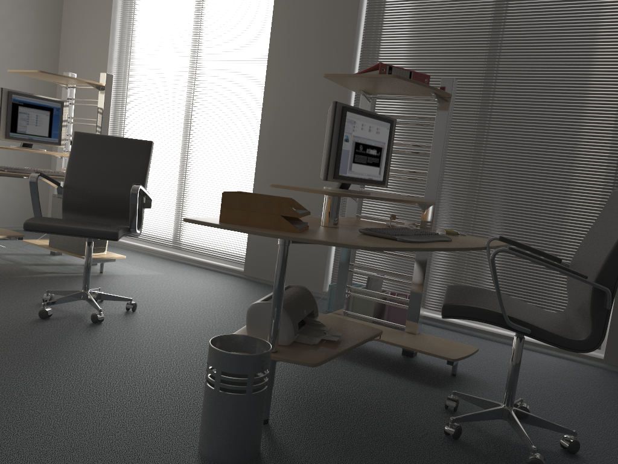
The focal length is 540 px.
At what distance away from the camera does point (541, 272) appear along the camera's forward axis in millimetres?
3547

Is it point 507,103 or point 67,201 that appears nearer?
point 67,201

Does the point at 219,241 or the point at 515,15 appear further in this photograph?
the point at 219,241

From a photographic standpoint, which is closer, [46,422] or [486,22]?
[46,422]

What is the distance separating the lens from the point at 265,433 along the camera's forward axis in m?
1.95

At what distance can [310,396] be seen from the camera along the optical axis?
91.7 inches

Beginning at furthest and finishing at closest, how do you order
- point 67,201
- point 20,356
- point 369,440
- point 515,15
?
1. point 515,15
2. point 67,201
3. point 20,356
4. point 369,440

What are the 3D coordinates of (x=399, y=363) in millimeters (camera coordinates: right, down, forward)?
(495, 716, 2918)

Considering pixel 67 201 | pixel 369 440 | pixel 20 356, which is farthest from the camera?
pixel 67 201

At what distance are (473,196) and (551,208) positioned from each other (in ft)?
1.67

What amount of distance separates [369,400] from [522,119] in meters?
2.25

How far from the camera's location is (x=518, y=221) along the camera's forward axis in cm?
361

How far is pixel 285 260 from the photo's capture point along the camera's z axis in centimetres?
195

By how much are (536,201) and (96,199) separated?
2.82 metres

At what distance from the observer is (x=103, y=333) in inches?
110

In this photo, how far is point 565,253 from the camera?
347cm

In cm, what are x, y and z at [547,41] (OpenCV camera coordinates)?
(155, -124, 349)

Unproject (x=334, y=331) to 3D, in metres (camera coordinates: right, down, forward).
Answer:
(0.11, 0.43, 2.30)

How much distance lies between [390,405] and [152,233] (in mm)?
3797

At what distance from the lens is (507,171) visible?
11.9 feet

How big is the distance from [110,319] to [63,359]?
0.66m

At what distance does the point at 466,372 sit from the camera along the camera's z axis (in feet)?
9.53

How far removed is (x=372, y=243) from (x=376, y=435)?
743 millimetres
